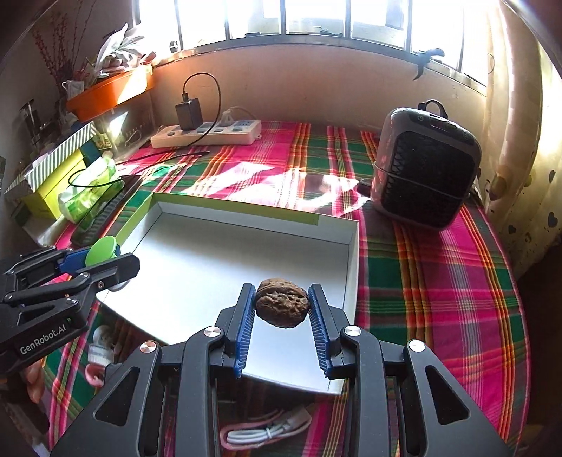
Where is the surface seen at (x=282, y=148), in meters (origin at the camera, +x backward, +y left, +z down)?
(-0.363, -0.006, -0.156)

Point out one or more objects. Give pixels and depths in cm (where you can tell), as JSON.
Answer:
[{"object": "pink holder", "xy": [267, 427]}, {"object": "green cap", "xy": [101, 250], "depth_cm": 11.9}, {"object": "brown walnut", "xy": [282, 307], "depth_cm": 10.2}]

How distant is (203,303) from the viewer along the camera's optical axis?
0.18m

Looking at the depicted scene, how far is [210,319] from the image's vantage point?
0.555 ft

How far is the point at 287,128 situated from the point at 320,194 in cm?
24.0

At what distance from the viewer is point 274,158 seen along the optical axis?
337mm

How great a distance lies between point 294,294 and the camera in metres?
0.11

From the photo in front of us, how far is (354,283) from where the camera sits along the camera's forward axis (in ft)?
0.50

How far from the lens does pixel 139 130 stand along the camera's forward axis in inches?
18.01

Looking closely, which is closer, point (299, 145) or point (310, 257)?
point (310, 257)

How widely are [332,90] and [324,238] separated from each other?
0.38 m

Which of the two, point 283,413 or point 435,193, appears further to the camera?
point 435,193

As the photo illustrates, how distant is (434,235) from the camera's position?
223 millimetres

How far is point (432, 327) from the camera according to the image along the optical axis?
150 millimetres

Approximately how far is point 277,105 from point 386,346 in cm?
51.9

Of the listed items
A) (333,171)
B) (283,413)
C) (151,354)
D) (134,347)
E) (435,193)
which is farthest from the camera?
(333,171)

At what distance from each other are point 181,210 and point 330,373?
0.785 ft

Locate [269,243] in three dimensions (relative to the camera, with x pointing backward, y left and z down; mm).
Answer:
(-218, 10, 7)
